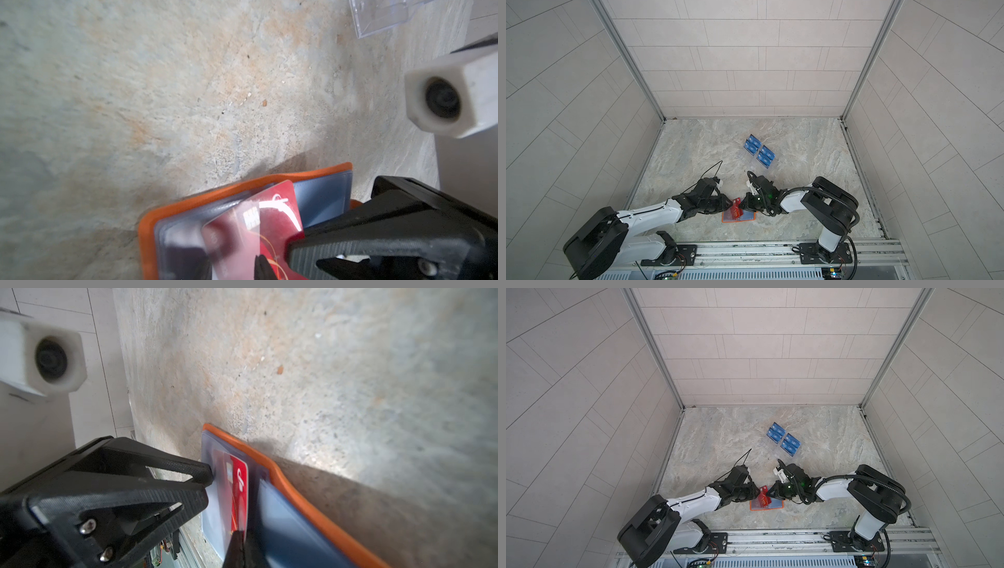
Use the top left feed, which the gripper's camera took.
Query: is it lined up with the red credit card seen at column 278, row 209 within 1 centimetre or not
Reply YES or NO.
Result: NO
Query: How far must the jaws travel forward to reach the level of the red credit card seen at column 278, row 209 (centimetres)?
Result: 2.5 centimetres
